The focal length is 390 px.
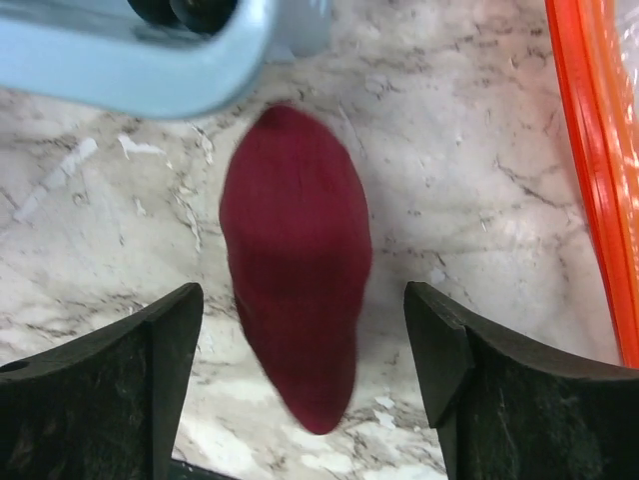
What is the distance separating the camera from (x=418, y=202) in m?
0.142

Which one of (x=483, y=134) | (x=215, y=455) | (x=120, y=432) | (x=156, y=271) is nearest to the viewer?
(x=120, y=432)

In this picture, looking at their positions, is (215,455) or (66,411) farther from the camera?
(215,455)

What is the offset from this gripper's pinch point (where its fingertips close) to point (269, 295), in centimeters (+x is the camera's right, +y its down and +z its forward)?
(-1.2, 0.1, -1.1)

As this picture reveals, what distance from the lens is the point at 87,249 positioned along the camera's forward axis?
0.180m

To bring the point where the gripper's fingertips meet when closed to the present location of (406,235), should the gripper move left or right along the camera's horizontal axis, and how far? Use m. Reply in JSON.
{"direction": "right", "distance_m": 0.039}

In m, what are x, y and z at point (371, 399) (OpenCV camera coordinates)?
(0.023, 0.072, 0.179)

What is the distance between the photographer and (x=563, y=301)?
0.474 feet

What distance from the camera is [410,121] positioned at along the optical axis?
0.133 m

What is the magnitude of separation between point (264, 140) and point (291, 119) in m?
0.012

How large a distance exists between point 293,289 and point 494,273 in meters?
0.075

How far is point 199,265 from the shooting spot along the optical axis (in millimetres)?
171

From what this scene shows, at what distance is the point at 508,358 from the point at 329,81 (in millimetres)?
102

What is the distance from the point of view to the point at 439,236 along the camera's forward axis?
145 mm

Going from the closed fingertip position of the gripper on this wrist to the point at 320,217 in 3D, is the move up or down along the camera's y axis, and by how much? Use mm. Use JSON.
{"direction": "up", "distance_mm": 26}

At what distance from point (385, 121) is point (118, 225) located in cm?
12.2

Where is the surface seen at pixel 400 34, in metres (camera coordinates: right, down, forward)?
(0.025, -0.066, 0.124)

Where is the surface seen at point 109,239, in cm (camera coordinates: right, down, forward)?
(-9.5, -0.1, 17.6)

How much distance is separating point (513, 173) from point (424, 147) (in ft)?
0.102

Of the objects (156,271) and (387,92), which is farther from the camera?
(156,271)

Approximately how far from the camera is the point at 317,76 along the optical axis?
0.437 ft

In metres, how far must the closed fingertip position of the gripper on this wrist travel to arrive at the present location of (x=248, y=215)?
0.036

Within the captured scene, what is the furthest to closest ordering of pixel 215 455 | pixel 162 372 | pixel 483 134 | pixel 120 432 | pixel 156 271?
pixel 215 455 > pixel 156 271 > pixel 483 134 > pixel 162 372 > pixel 120 432

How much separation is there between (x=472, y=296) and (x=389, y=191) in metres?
0.052

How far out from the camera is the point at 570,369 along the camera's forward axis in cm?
6.6

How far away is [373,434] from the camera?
18.6cm

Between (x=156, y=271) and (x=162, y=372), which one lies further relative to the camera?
(x=156, y=271)
